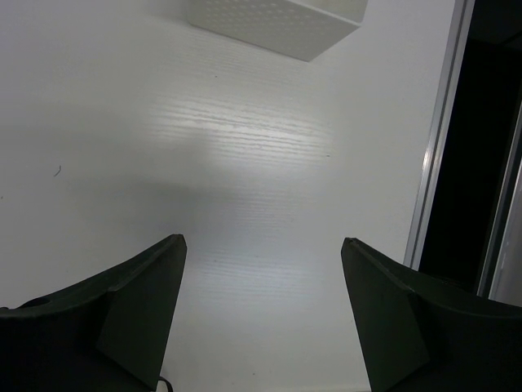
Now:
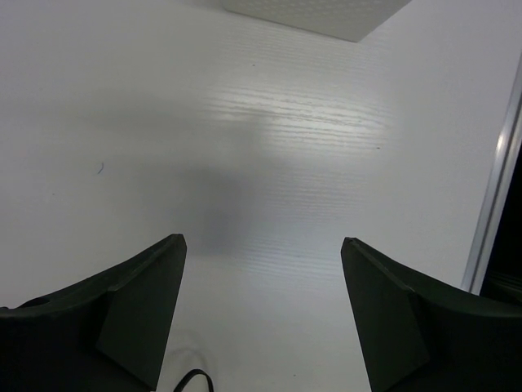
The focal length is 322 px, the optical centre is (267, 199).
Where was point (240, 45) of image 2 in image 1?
[203, 57]
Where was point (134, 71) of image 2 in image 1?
[98, 75]
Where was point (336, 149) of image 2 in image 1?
[291, 156]
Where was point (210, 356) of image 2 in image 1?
[170, 361]
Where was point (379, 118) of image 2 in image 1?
[328, 129]
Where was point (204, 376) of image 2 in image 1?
[164, 382]
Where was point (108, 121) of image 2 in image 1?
[67, 123]
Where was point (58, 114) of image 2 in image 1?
[11, 114]
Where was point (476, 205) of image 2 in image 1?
[410, 207]
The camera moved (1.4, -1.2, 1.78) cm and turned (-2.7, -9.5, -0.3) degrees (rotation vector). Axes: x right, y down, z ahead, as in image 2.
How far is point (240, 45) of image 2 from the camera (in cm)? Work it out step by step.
Match in image 1: (203, 57)
Lens distortion: small
Without the rotation = (203, 57) rotated by (2.7, 9.5, 0.3) degrees = (257, 41)
Shift in x = 257 - 240 = 17 px
Pixels from centre = 257 - 267 = -10 px
Depth = (focal length * move right - pixels from centre * move ahead) / shift = (322 * 1.4 - (-10) * 1.78) / 17 = (450.8 - (-17.8)) / 17 = 468.6 / 17 = 27.6 cm
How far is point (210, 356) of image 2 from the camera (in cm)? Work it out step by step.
Match in image 1: (170, 361)
Lens distortion: small
Without the rotation = (170, 361) rotated by (2.7, 9.5, 0.3) degrees = (227, 337)
Shift in y = 337 - 356 = -19 px
Pixels from centre = 337 - 199 = 138 px
Depth = (focal length * move down - pixels from centre * move ahead) / shift = (322 * (-1.2) - 138 * 1.78) / (-19) = (-386.4 - 245.64) / (-19) = -632.04 / (-19) = 33.3 cm
